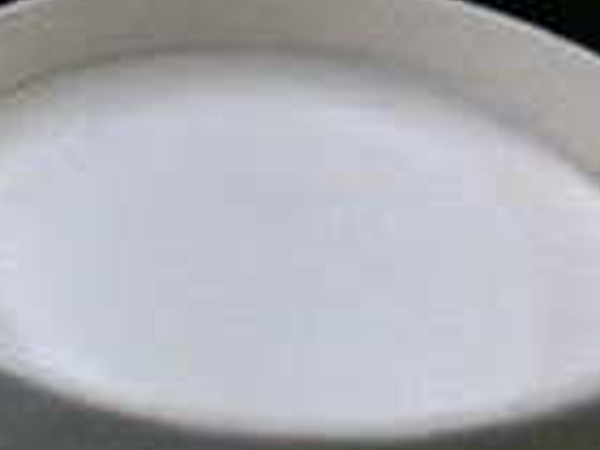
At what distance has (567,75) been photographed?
0.089 meters

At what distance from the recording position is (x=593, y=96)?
3.44 inches

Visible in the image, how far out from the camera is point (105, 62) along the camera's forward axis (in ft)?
0.292

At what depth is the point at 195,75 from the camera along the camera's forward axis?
0.089 meters

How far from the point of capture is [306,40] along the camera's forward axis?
9.5cm

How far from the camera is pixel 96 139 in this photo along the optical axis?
81 mm

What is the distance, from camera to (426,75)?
0.312ft

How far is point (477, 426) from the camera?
0.051m

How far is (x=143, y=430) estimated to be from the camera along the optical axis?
0.048m
